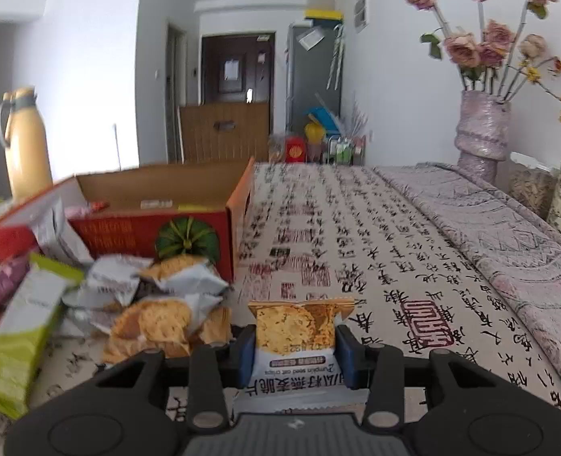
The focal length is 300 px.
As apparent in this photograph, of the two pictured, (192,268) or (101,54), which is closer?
(192,268)

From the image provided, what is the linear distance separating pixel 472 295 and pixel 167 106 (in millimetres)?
3778

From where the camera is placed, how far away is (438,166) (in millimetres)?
678

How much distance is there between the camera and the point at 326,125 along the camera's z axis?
259.1cm

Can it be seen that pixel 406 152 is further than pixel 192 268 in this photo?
Yes

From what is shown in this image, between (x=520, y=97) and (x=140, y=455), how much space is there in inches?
32.98

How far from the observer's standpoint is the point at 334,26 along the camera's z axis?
2565mm

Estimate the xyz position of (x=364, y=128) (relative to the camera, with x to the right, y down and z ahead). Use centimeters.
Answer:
(58.6, -72.1, 200.8)

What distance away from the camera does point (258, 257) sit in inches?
11.99

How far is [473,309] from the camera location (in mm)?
217

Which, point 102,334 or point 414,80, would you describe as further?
point 414,80

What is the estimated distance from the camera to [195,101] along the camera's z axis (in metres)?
4.23

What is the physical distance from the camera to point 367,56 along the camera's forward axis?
185.3 centimetres

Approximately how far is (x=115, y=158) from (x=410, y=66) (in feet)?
8.75

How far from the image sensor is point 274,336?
12.1 cm

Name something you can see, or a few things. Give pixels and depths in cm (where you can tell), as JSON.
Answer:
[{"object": "green packet", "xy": [19, 337]}, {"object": "red cardboard box", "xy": [136, 233], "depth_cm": 23.5}, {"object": "small oat crisp packet", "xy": [292, 329], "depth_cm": 12.4}]

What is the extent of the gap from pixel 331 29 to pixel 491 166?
2773 mm

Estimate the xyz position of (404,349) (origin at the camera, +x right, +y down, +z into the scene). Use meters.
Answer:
(0.086, 0.082, 0.182)
